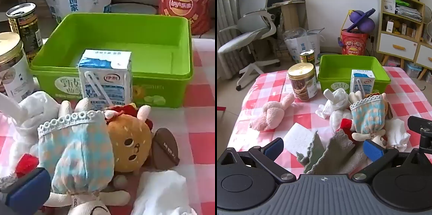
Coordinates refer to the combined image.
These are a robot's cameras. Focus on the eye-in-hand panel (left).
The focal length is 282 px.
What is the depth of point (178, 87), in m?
0.409
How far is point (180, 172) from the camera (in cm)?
35.1
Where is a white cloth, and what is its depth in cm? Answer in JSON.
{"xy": [162, 206], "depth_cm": 26.9}
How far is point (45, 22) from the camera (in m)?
1.380
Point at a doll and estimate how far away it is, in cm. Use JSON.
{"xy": [80, 158], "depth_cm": 25.8}
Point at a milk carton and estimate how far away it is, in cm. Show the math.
Location: (105, 79)
Endpoints: (79, 79), (132, 78)
Span in the image = √((132 − 79)² + (79 − 78)²) = 53 px
Physical span ≈ 6.8 cm
Distance = focal length × physical span / span in the image = 282 × 6.8 / 53 = 36.2 cm
